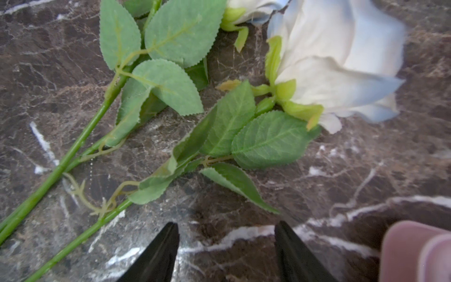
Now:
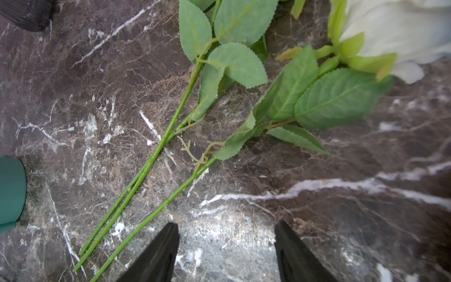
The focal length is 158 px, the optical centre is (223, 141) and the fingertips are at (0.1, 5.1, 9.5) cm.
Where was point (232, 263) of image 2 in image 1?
out of view
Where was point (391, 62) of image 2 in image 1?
[318, 113]
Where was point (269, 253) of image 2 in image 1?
out of view
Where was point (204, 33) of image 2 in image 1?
[131, 41]
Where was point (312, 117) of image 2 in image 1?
[249, 156]
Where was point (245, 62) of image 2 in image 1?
[179, 85]
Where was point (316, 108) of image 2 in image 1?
[252, 148]
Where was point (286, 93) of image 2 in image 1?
[223, 128]
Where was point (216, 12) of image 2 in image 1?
[149, 21]
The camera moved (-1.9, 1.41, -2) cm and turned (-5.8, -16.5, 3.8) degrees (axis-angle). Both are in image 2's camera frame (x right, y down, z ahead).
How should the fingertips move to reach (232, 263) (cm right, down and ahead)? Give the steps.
Same point in image 1: out of view, so can't triangulate
Depth ~ 14.7 cm
Right of the camera ~ 0.8 cm
Down from the camera ~ 10.6 cm
Offset = (right, down, depth) - fingertips = (0.8, 10.6, 14.7) - (0.1, 5.1, 9.5) = (0.7, 5.5, 5.2) cm
Between the fingers? no
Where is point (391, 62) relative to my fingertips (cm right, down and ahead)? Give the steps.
Same point in image 1: (318, 113)
Lens distortion: small, but non-square pixels can throw off triangulation
Depth ~ 8.6 cm
Right of the camera ~ 9.2 cm
Down from the camera ~ -4.0 cm
Offset = (right, down, depth) - fingertips = (9.2, -4.0, 8.6) - (0.1, 5.1, 9.5) = (9.1, -9.1, -0.9) cm
Between the fingers? no
